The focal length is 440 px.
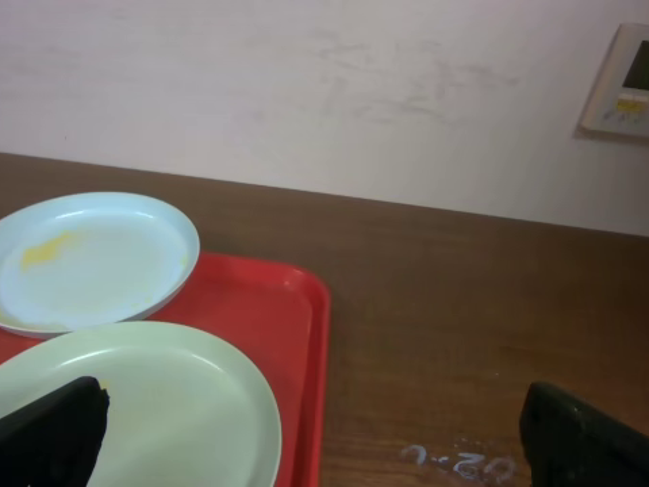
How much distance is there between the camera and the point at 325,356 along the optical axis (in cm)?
32.9

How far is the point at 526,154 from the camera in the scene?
1.948ft

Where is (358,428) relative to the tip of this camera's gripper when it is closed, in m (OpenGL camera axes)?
(0.026, -0.089, -0.199)

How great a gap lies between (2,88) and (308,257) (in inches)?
18.48

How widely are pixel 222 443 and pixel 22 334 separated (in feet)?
0.559

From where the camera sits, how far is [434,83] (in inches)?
21.56

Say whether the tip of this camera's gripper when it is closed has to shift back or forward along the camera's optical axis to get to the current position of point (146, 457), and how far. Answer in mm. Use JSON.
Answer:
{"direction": "forward", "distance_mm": 156}

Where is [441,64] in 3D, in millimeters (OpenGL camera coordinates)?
(142, 219, -536)

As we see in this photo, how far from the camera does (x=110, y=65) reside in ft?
1.778

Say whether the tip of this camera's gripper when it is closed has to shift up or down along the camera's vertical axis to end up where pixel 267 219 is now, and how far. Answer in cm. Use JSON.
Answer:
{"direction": "up", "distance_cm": 6.3}

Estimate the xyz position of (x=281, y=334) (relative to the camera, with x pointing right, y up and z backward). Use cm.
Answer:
(-3.5, -7.5, -35.9)

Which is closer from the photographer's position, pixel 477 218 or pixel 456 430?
pixel 456 430

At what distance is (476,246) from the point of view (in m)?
0.549

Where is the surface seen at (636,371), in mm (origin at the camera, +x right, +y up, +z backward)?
(270, -111, -386)

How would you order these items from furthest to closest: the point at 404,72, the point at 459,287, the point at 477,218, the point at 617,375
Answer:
the point at 477,218 > the point at 404,72 > the point at 459,287 > the point at 617,375

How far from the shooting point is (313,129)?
0.579 m

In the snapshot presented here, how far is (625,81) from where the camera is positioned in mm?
543

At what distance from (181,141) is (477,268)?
1.356 feet

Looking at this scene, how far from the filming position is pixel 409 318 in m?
0.406

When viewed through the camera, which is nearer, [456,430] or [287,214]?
[456,430]

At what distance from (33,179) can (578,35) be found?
689mm

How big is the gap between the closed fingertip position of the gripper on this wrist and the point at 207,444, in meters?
0.203

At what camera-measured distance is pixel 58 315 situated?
33.7 cm

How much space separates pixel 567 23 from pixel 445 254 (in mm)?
302

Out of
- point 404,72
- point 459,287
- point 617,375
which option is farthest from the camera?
point 404,72

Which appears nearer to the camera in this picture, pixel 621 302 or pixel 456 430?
pixel 456 430

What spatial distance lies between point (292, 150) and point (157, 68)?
19.9 centimetres
